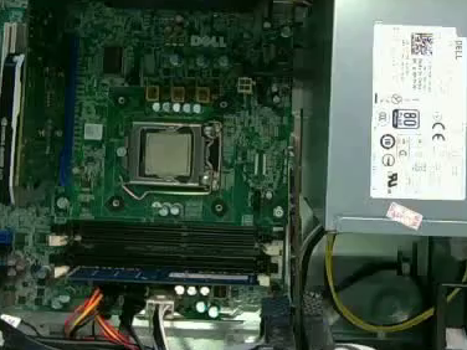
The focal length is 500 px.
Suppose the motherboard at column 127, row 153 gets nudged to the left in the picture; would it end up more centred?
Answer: no
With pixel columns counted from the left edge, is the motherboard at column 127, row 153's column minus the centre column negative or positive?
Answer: negative
